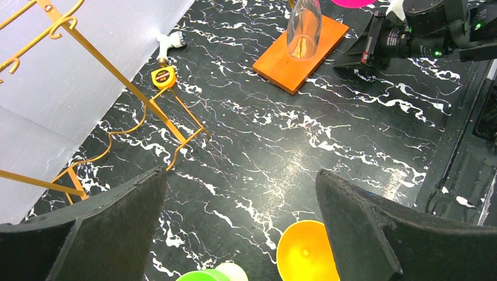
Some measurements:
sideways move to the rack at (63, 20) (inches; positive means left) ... 7.8
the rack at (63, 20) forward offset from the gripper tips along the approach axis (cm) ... 19.8
